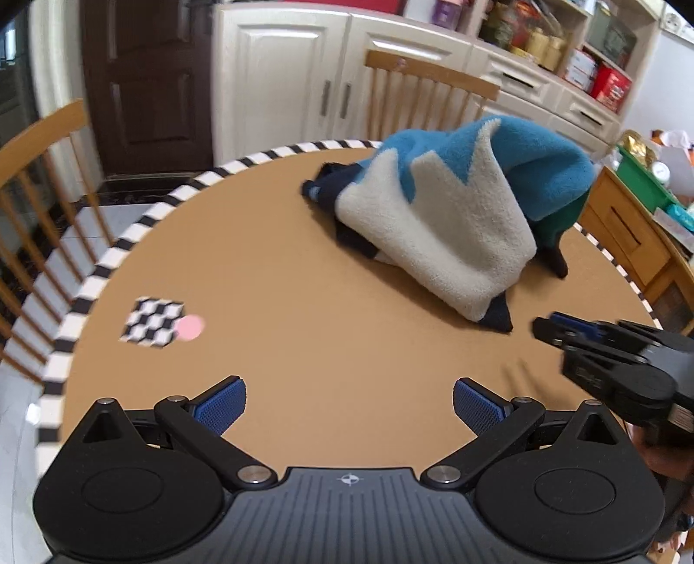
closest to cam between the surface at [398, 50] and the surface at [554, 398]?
the surface at [554, 398]

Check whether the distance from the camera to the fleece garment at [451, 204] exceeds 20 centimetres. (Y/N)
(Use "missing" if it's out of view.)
Y

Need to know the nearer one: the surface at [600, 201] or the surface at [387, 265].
the surface at [387, 265]

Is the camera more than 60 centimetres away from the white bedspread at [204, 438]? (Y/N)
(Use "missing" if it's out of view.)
missing

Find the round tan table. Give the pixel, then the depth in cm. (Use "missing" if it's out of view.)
[268, 269], 31.2 centimetres

